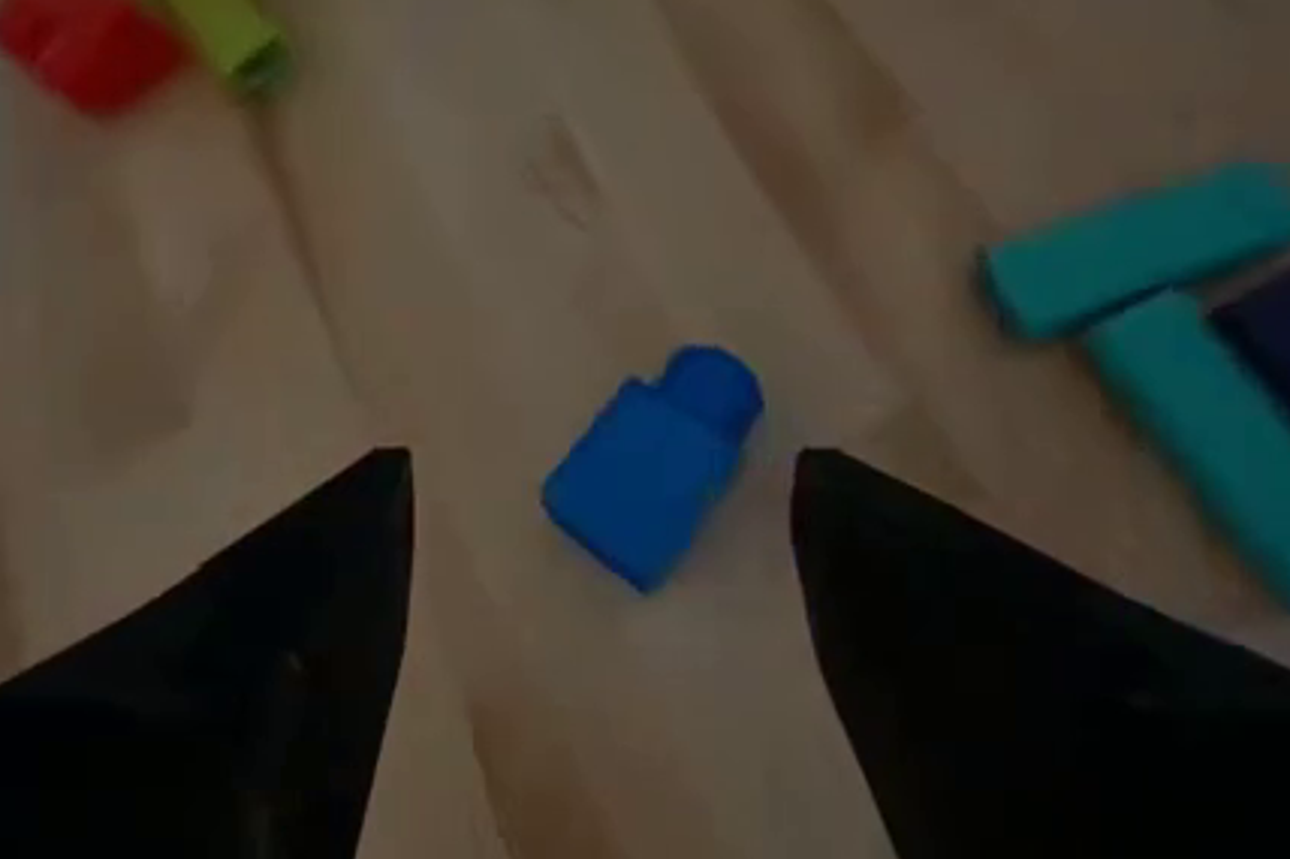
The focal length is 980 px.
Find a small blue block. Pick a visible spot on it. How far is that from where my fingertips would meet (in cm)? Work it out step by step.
Where the fingertips would meet: at (618, 499), depth ≈ 11.0 cm
Small blue block: at (649, 468), depth ≈ 23.4 cm
Forward = object depth − fingertip depth = 23.4 − 11.0 = 12.4 cm
Right of the fingertips ≈ 1.9 cm
Down from the fingertips ≈ 1.4 cm
Distance = √(forward² + right² + down²) = √(12.4² + 1.9² + 1.4²) = 12.6 cm
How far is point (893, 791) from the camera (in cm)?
8.5
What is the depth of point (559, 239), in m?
0.292
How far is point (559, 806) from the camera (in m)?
0.233
